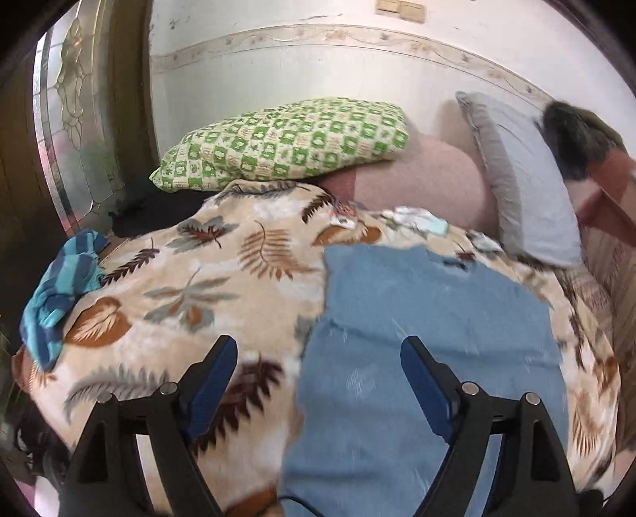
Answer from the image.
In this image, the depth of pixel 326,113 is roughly 53.9 cm.
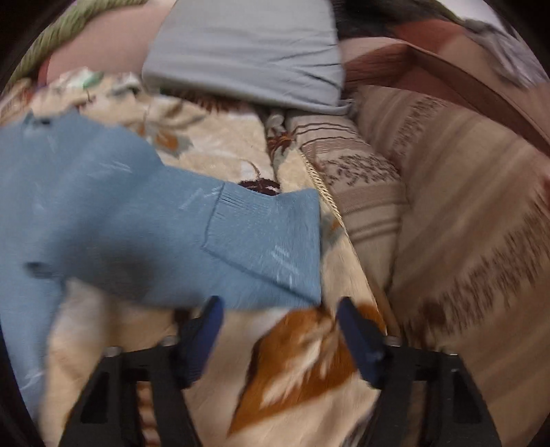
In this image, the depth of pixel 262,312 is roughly 16.9 cm.
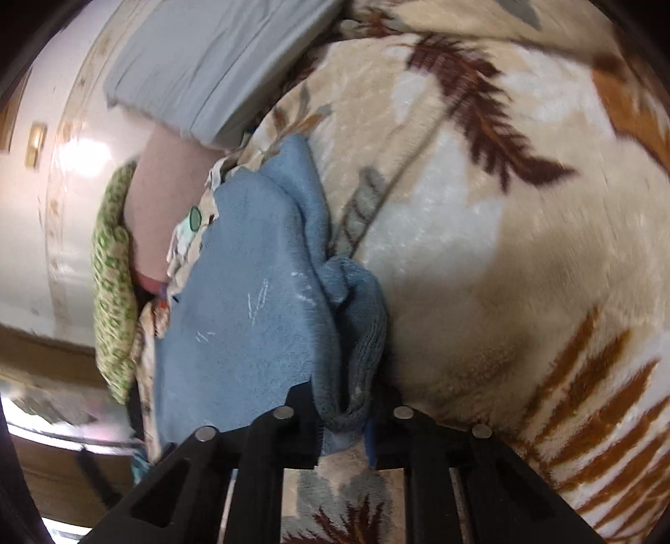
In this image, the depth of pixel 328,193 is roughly 18.2 cm.
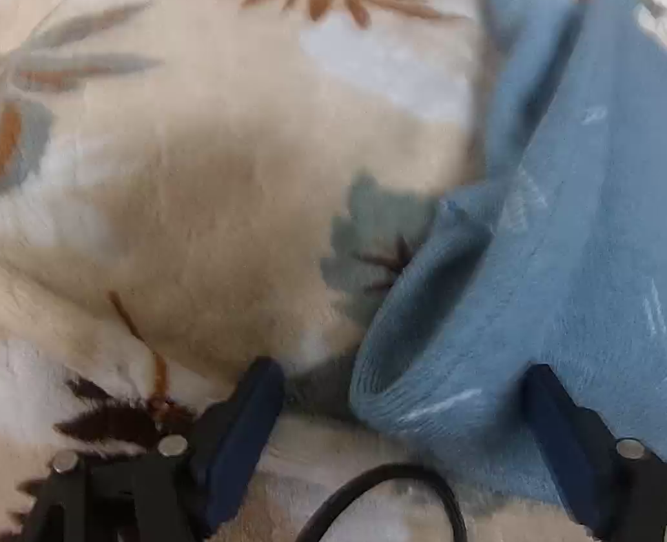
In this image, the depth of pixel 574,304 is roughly 11.4 cm.
